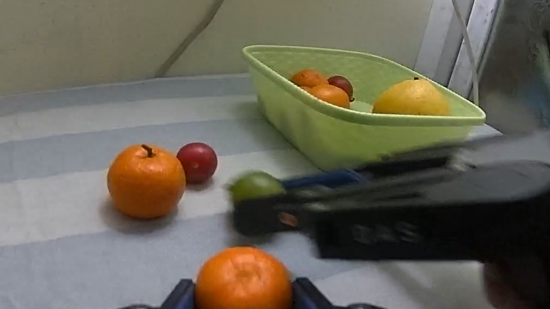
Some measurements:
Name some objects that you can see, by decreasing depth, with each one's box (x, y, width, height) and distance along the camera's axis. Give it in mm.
- yellow fruit: [372, 78, 77, 38], 289 mm
- light green plastic basket: [243, 46, 242, 124], 260 mm

